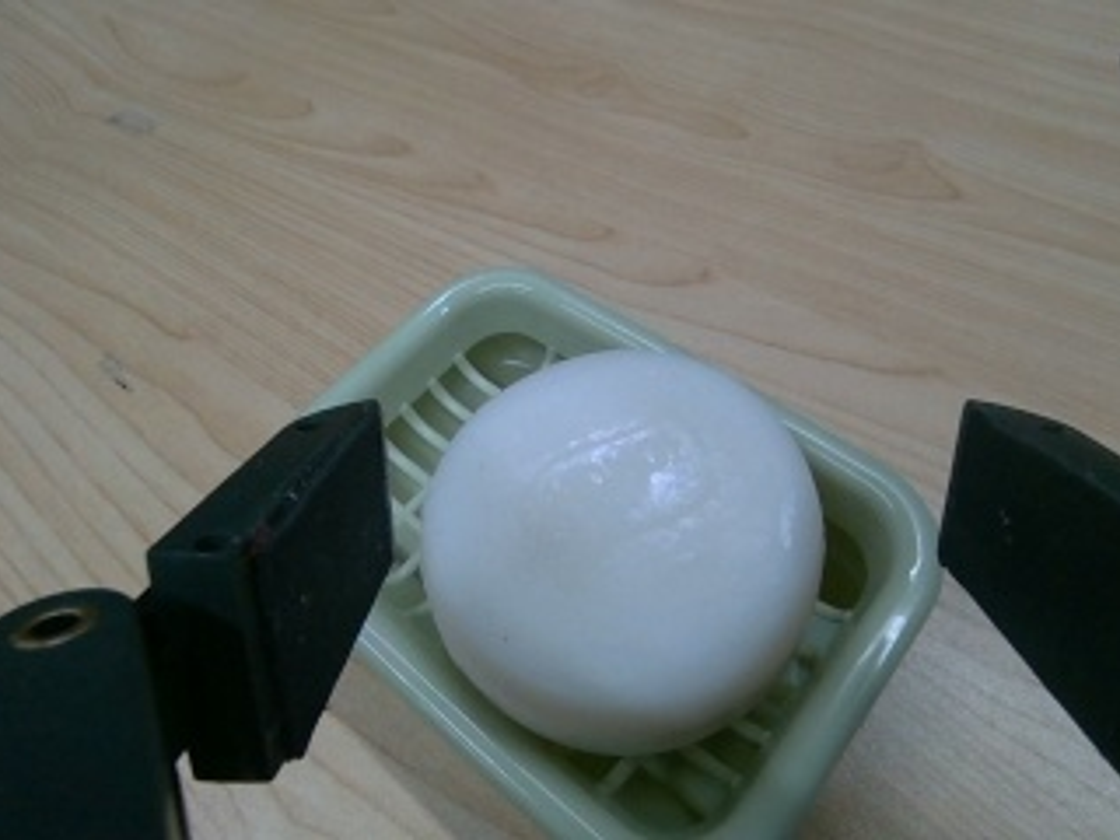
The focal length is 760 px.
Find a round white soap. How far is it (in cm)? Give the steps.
Pixel: (624, 547)
Opposite edges: (483, 689), (765, 407)
Span in the image = √((765 − 483)² + (689 − 407)²) = 399 px
Real span ≈ 6.3 cm
Depth = focal length × real span ÷ span in the image = 760 × 6.3 ÷ 399 = 12.0 cm
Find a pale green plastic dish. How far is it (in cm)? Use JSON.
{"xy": [509, 323], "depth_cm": 17.8}
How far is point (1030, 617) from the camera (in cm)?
8.3
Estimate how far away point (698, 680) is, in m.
0.107
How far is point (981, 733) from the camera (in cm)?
14.2
